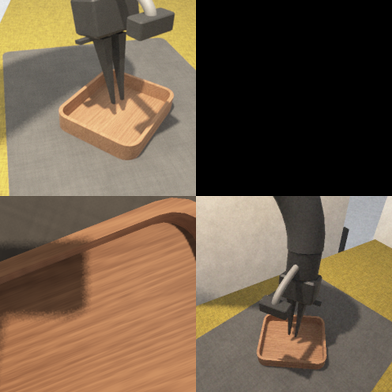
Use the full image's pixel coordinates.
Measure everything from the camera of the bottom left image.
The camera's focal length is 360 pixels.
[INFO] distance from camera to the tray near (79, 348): 18 cm.
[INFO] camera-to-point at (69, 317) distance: 18 cm.
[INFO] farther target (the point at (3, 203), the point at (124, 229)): The point at (3, 203).
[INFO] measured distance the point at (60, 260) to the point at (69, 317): 3 cm.
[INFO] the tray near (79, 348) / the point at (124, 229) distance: 6 cm.
